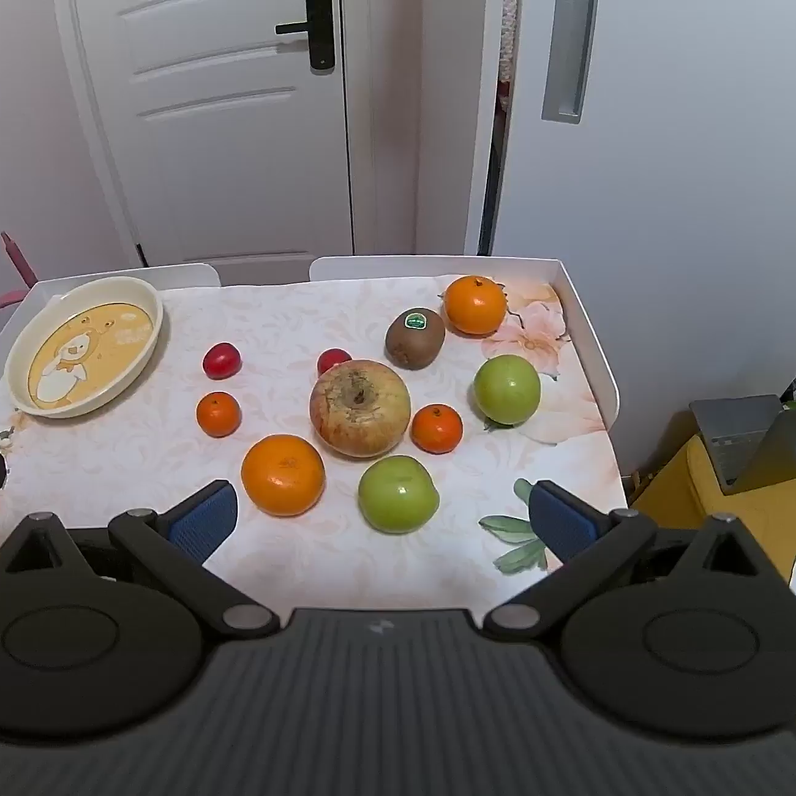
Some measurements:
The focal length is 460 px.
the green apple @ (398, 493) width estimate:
5.2cm.
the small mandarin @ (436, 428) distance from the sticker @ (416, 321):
10.8cm.
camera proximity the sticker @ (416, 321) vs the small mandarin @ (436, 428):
The small mandarin.
